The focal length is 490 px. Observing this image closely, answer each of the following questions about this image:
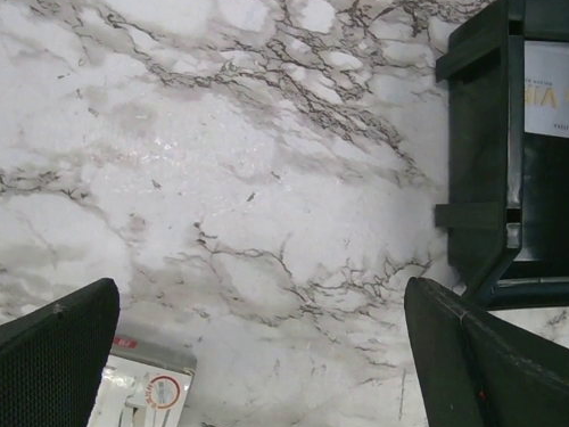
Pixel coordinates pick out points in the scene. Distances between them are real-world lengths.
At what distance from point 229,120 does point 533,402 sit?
0.802ft

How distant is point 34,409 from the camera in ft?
0.316

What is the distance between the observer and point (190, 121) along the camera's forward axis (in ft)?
0.952

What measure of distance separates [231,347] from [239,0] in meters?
0.206

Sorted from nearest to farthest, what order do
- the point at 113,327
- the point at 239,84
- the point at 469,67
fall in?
the point at 113,327, the point at 469,67, the point at 239,84

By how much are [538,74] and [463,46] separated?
72 mm

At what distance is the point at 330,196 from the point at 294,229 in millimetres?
30

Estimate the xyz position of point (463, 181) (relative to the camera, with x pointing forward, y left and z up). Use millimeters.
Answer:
(294, -107, 19)

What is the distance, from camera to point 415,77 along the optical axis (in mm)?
310

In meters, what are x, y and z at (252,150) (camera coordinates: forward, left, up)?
(0.295, 0.019, 0.037)

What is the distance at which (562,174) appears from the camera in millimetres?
322

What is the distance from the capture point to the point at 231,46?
0.294m

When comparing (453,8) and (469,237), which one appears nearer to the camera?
(469,237)

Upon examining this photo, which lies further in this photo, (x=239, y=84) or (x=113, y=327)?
(x=239, y=84)

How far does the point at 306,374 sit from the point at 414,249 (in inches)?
4.03

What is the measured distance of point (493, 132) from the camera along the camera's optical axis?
0.836ft

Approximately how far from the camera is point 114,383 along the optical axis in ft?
0.816

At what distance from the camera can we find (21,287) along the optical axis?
0.276 m

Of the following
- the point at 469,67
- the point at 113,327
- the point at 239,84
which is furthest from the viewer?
the point at 239,84

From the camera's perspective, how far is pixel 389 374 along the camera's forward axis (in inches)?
12.10

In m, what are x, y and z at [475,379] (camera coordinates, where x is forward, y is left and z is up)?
(0.097, -0.038, -0.033)

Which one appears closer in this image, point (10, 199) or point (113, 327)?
point (113, 327)

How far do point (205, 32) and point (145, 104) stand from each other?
55 millimetres
